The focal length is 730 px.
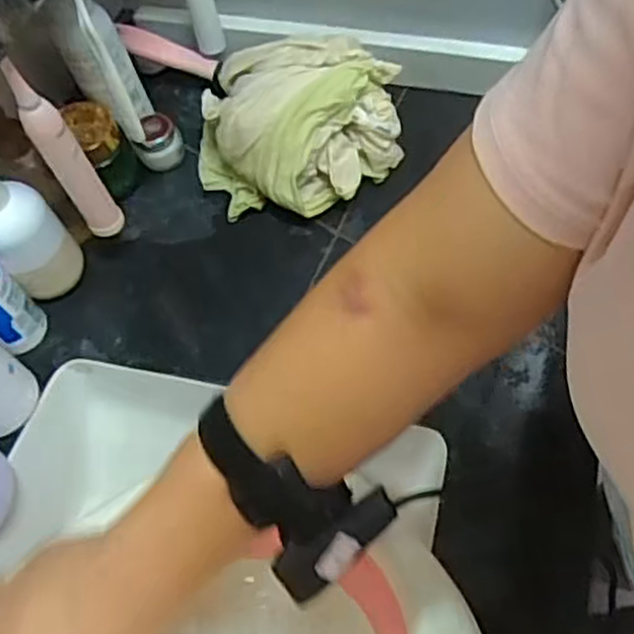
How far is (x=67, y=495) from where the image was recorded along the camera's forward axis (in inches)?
24.80

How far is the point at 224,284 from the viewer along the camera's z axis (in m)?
0.669

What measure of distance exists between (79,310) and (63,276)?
46 mm

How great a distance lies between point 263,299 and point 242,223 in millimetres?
81

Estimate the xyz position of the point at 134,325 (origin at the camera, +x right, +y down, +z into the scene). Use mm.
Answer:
(-161, 6, 676)

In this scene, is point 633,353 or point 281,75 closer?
point 633,353

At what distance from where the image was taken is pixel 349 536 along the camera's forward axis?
0.390 meters

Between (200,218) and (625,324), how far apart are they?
0.452 m

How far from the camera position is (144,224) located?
65.4 cm

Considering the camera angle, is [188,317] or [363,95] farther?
[188,317]

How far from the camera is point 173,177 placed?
2.233 ft

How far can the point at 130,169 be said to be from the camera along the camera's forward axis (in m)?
0.668

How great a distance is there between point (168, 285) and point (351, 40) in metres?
0.272

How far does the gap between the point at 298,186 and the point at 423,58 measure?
0.169 m

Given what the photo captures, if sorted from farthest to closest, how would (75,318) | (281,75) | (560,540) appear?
(75,318), (281,75), (560,540)

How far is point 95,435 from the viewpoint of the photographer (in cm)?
62.6

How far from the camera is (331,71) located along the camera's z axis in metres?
0.572

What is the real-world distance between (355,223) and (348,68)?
13.0 cm

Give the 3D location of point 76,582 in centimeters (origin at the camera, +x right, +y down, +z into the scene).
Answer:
(-12.1, 13.5, 40.2)

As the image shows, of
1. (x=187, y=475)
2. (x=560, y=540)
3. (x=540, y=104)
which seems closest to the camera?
(x=540, y=104)

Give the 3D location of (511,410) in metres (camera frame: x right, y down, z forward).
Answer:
(0.139, 0.066, 0.517)

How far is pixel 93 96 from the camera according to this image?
0.624 m
